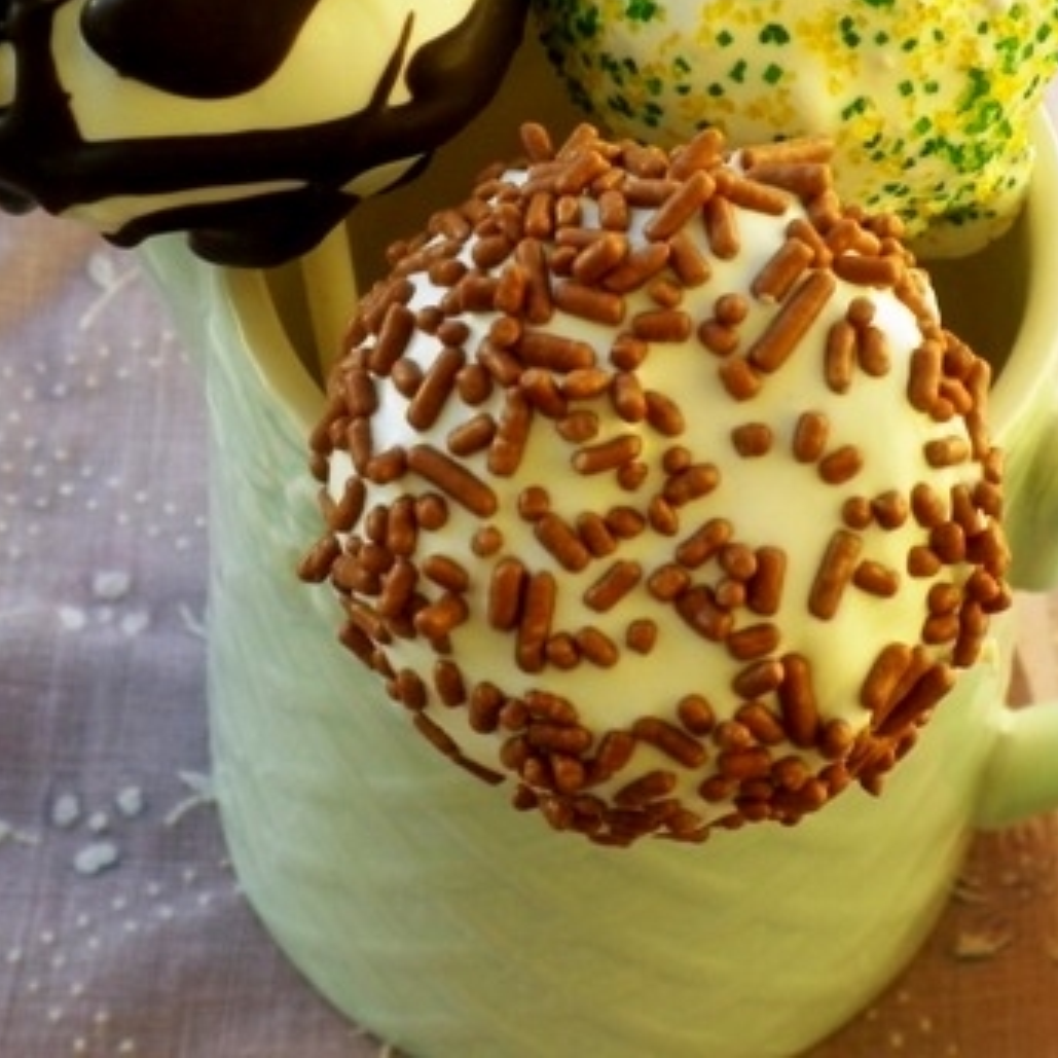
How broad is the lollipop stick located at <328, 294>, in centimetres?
0.4 centimetres

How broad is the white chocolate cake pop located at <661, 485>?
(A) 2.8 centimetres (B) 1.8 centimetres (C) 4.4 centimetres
C

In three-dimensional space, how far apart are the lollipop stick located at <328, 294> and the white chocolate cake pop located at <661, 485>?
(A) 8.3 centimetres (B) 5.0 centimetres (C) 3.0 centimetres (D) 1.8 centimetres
B

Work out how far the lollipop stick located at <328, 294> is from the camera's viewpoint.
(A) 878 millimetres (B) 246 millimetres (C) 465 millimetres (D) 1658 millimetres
B

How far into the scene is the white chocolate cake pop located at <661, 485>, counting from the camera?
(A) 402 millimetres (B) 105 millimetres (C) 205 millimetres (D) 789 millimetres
C

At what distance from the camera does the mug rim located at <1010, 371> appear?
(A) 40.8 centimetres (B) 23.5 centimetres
B

